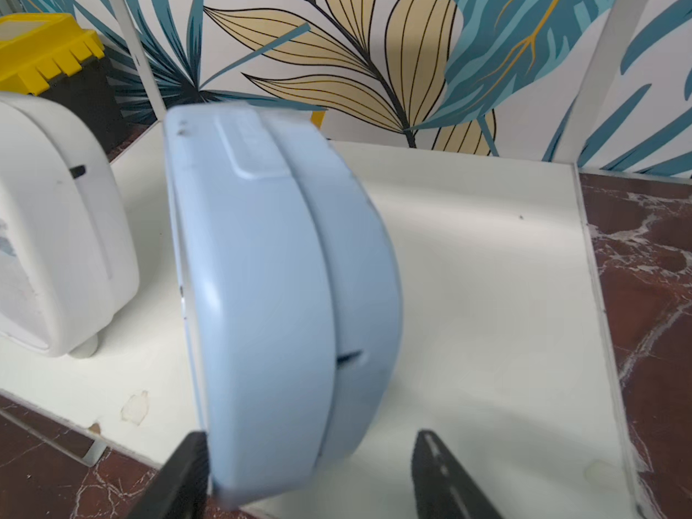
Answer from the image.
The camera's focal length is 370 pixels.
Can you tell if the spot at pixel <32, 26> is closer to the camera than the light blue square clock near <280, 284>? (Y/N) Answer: N
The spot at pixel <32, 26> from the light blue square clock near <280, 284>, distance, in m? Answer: 0.647 m
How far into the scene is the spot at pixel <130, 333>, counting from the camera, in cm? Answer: 15.7 cm
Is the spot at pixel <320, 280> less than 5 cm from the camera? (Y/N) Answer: N
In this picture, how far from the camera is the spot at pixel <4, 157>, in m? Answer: 0.098 m
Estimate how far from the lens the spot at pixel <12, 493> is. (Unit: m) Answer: 0.264 m
